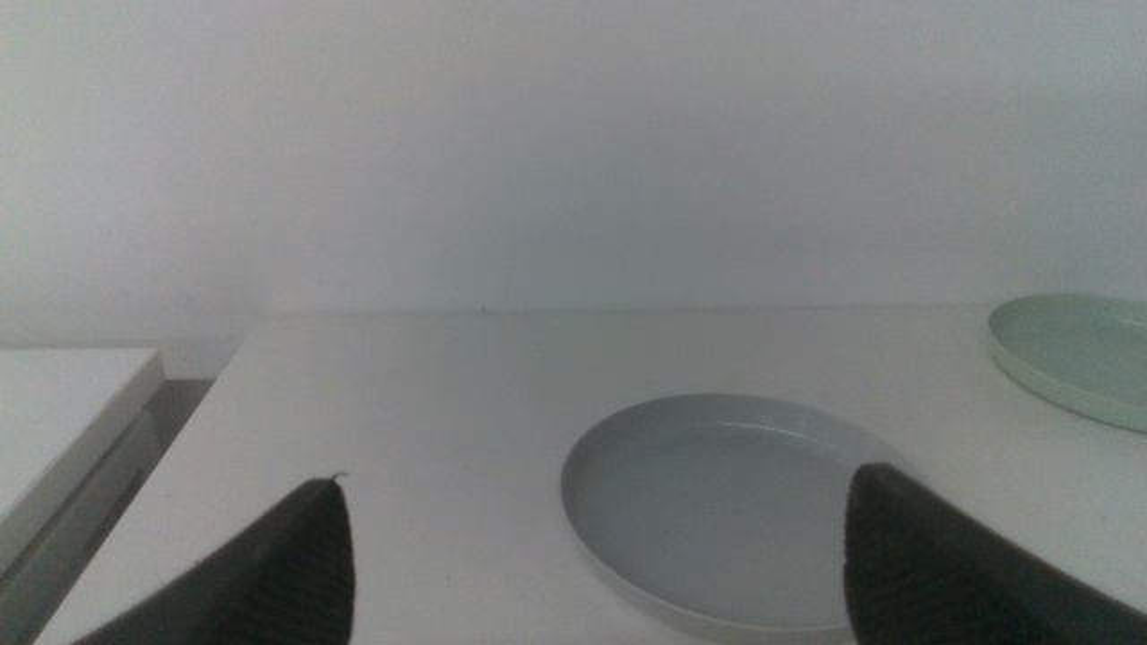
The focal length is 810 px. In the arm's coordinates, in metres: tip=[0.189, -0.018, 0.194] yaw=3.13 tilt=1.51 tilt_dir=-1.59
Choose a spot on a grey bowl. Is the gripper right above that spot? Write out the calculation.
Grey bowl: pixel (735, 511)
Going straight down, the gripper lands: below the picture
Error right in the picture ~ 0.082 m
Error up in the picture ~ 0.231 m
Picture right, in the arm's axes = (cos(yaw), sin(yaw)) = (cos(3.13), sin(3.13)) = (-1.000, 0.012)
Picture up, in the arm's axes = (-sin(yaw), cos(yaw)) = (-0.012, -1.000)
Move = error right * picture right + error up * picture up = 0.082 * (-1.000, 0.012) + 0.231 * (-0.012, -1.000) = (-0.085, -0.230) m
New position = tip + move = (0.189, -0.018) + (-0.085, -0.230) = (0.104, -0.248) m
Distance to move = sqrt((-0.085)**2 + (-0.230)**2) = 0.245 m
Lined up (within 0.02 m)? 0.245 >= 0.02, so no
